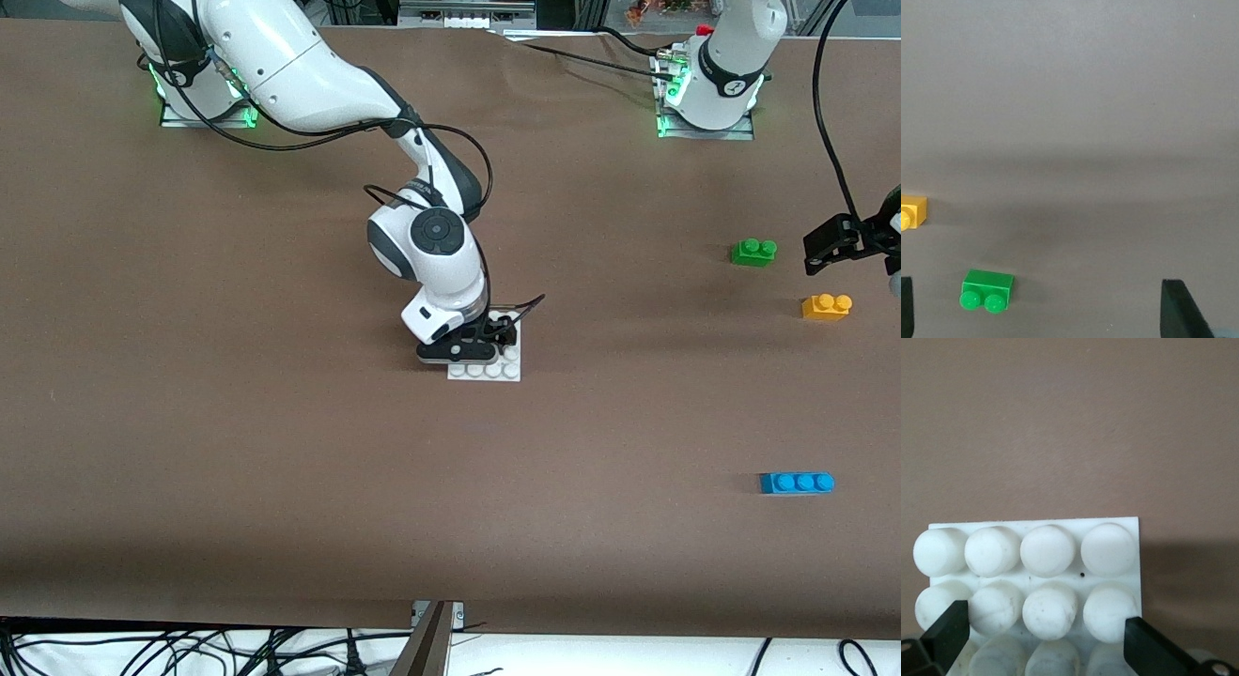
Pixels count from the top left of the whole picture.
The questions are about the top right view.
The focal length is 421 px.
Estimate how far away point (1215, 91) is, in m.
0.55
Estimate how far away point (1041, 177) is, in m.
0.56
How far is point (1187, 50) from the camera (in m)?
0.54
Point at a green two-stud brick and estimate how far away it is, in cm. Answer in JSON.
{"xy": [987, 290], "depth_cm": 54.4}
